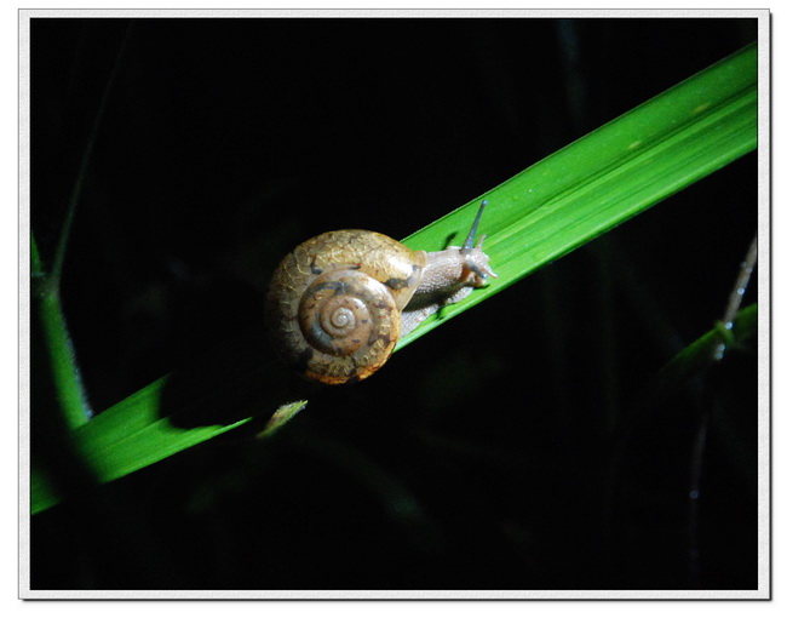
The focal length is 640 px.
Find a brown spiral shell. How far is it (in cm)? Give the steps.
Pixel: (340, 303)
Endpoints: (289, 365), (394, 240)
Apparent size = sqrt((394 - 289)^2 + (365 - 240)^2) = 163 px
Physical size ≈ 2.0 cm
Depth = focal length * physical size / apparent size = 640 * 2.0 / 163 = 7.9 cm
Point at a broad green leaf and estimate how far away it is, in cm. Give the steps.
Pixel: (511, 230)
Endpoints: (32, 497), (753, 95)
Apparent size = sqrt((753 - 32)^2 + (497 - 95)^2) = 825 px
Physical size ≈ 9.4 cm
Depth = focal length * physical size / apparent size = 640 * 9.4 / 825 = 7.3 cm
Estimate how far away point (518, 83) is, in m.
0.101
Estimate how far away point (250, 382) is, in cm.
7.8
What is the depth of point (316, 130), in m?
0.110
